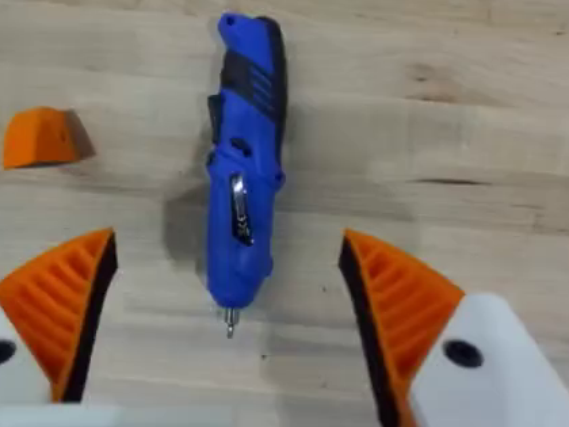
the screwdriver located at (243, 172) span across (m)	0.05
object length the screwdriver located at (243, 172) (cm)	20
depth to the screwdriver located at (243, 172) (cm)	34
